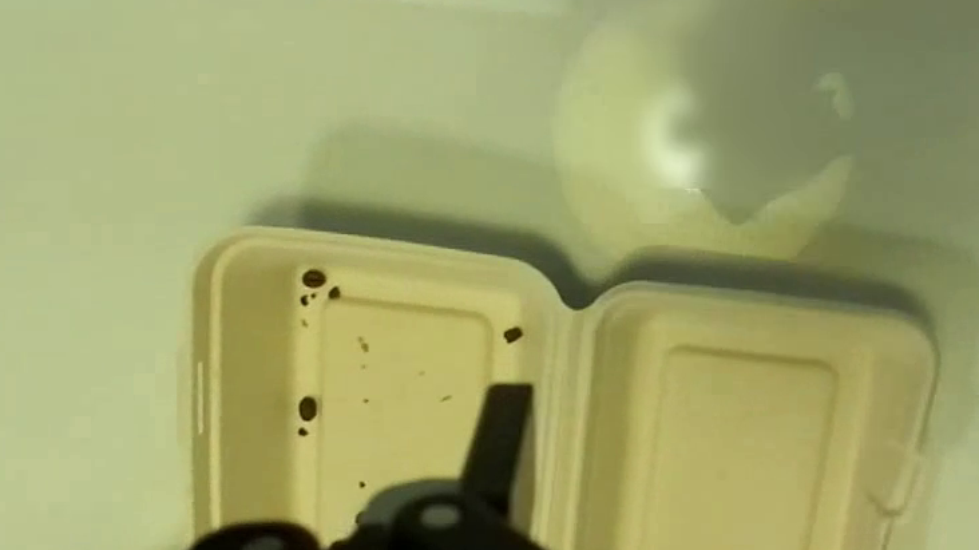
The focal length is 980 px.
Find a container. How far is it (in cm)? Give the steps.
Position in the image: (726, 398)
Endpoints: (194, 390), (908, 491)
Apparent size = √((908 − 194)² + (491 − 390)²) = 721 px
Physical size ≈ 30.7 cm
Depth = focal length × physical size ÷ apparent size = 980 × 30.7 ÷ 721 = 41.7 cm
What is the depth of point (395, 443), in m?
0.465
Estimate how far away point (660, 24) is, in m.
0.399
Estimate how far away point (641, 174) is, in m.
0.418
